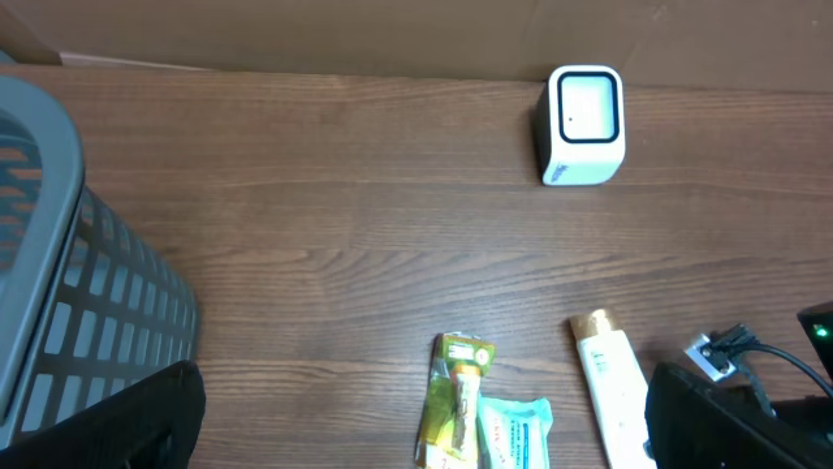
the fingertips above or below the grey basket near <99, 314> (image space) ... below
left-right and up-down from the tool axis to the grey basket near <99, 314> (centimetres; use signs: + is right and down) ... -19.7, 8.5
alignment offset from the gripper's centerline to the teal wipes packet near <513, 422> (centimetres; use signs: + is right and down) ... 9.1, 26.9
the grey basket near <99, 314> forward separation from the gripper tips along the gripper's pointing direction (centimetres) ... 13.9
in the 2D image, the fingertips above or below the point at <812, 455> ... above
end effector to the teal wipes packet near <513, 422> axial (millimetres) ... 216
